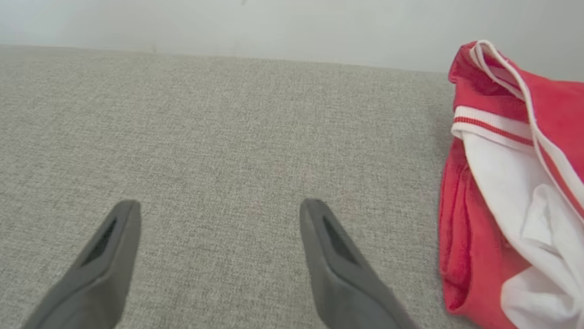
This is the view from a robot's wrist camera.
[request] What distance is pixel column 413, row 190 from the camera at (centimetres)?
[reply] 19.6
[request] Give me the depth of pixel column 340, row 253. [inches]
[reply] 3.6
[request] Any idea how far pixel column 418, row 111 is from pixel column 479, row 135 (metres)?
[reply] 0.066
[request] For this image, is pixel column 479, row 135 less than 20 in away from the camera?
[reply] Yep.
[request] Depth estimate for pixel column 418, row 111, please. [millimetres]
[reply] 254
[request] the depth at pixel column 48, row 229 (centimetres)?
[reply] 16.0
